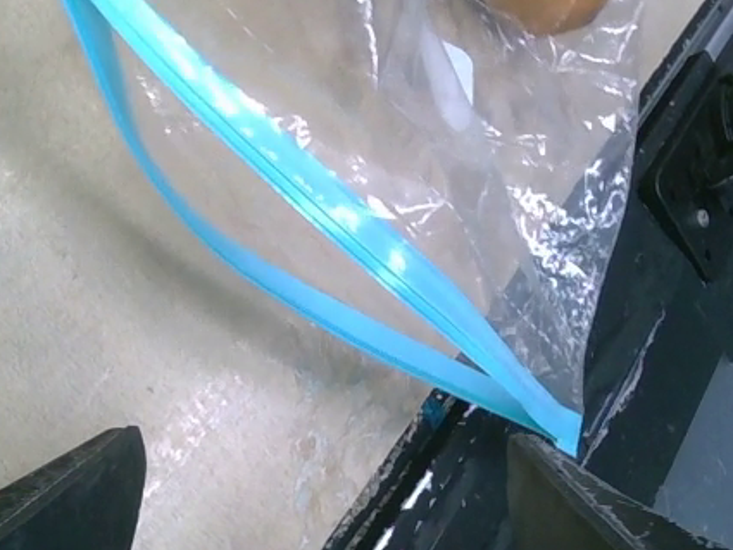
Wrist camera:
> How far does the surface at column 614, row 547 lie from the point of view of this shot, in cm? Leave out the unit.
8.4
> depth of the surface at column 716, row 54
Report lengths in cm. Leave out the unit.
45.5
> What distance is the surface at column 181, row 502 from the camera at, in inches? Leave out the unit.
8.6
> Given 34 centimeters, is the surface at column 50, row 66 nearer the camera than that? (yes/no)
Yes.
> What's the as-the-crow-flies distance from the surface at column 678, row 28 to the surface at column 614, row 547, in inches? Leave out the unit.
16.8
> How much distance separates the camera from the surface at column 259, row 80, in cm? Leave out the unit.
26.1
